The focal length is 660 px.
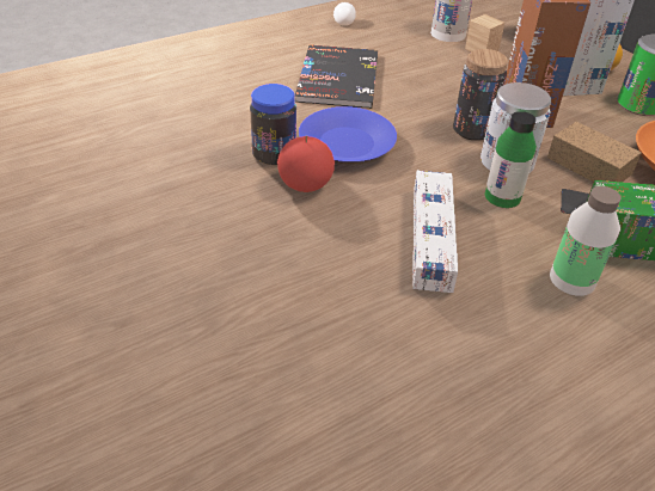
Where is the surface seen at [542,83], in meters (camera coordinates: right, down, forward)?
(0.317, -0.240, 0.967)

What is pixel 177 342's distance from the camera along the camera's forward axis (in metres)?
0.694

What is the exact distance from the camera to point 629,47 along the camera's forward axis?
1401 millimetres

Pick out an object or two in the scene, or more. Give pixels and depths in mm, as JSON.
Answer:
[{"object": "box", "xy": [548, 38], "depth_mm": 918}, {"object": "bottle", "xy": [587, 243], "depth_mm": 710}]

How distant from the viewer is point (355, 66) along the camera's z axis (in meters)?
1.124

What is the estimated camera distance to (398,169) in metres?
0.930

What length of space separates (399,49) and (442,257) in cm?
58.7

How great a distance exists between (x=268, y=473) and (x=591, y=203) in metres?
0.425

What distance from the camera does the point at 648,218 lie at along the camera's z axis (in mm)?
765

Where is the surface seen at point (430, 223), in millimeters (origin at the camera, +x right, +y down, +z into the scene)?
(124, -26, 791)

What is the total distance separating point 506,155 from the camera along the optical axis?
823mm

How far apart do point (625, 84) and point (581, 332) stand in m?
0.526

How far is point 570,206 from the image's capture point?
34.67 inches

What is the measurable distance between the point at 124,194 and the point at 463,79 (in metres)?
0.499

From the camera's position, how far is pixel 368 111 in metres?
1.001
